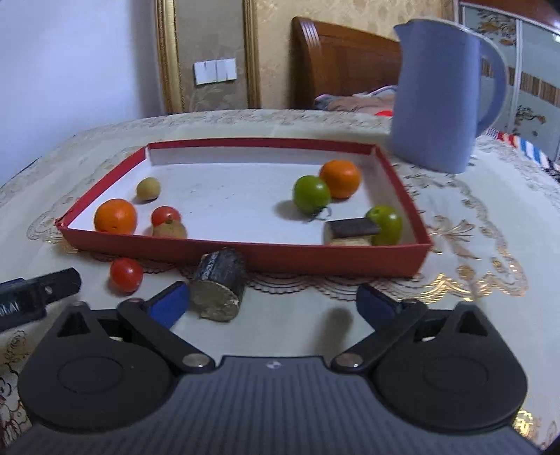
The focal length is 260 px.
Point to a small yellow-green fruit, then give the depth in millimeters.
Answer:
(148, 188), 262 millimeters

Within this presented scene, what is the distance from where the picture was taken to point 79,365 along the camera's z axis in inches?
1.70

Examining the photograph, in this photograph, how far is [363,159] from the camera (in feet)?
1.020

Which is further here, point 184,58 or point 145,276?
point 184,58

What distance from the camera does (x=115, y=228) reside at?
0.198 m

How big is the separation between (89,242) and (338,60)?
1342 millimetres

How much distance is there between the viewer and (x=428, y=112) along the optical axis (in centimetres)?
30.2

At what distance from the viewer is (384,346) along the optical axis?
6.1 cm

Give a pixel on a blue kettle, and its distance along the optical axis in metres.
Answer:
[445,98], 0.278 metres

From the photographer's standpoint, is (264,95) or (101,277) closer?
(101,277)

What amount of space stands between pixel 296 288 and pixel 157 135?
0.461 m

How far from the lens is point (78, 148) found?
1.625 ft

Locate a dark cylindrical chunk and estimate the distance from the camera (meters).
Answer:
(219, 288), 0.144 meters

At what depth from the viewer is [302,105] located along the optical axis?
117.2 centimetres

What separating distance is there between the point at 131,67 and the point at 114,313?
40.66 inches

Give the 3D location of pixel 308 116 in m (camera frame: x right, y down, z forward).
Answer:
(0.080, -0.237, 0.549)

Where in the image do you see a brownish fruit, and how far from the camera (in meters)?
(169, 229), 0.193 meters

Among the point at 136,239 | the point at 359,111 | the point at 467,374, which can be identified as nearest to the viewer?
the point at 467,374

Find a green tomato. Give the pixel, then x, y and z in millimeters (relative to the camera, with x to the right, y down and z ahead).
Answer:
[311,194], at (33, -23, 225)

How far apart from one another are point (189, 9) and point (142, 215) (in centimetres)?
90.3

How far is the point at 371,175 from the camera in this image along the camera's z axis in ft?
0.982

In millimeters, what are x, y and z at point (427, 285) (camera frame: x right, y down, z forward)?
(117, 49, 169)
